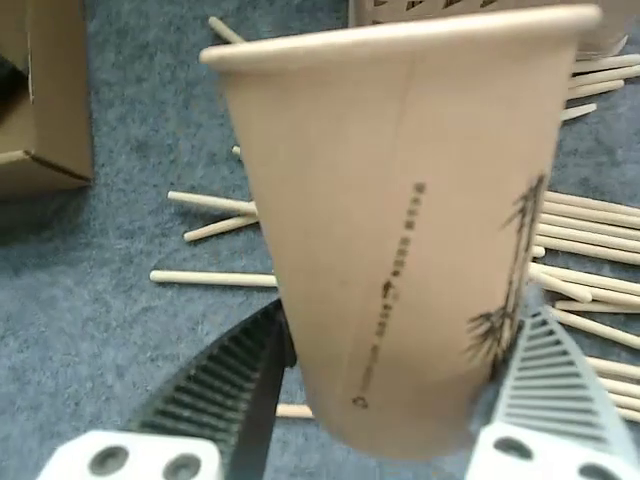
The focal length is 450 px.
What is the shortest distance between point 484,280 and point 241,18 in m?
0.233

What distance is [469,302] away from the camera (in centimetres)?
8.4

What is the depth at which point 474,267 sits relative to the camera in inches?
3.15

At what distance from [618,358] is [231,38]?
0.256 meters

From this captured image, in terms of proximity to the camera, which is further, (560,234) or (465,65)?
(560,234)

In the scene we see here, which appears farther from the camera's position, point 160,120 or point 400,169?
point 160,120

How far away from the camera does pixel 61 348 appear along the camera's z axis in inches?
9.57

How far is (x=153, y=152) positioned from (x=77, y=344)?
0.112 meters

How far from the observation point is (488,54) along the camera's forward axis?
6.3cm

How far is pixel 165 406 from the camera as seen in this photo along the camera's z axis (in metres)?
0.086

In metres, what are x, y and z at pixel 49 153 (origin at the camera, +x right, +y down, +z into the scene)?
(-0.127, -0.040, 0.213)

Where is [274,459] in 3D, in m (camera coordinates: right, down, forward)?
(-0.023, 0.109, 0.225)

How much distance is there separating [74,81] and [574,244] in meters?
0.272

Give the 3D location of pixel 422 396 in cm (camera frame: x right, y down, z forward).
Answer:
(2.2, 3.3, 9.5)

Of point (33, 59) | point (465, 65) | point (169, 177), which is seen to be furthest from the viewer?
point (169, 177)

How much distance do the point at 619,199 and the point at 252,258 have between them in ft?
0.619

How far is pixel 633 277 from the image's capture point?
8.69 inches

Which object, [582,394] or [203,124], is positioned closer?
[582,394]

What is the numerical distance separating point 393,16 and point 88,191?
0.607 feet

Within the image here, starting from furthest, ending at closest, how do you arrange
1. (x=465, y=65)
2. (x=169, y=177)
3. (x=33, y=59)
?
(x=169, y=177)
(x=33, y=59)
(x=465, y=65)

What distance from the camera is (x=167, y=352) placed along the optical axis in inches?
9.34

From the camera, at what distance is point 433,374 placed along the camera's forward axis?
0.092m

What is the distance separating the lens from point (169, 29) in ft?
0.858
